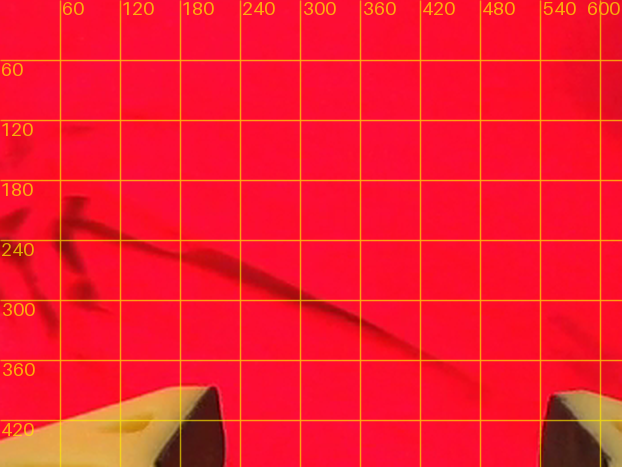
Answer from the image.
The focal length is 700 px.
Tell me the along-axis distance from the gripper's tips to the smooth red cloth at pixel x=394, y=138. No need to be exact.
11 centimeters

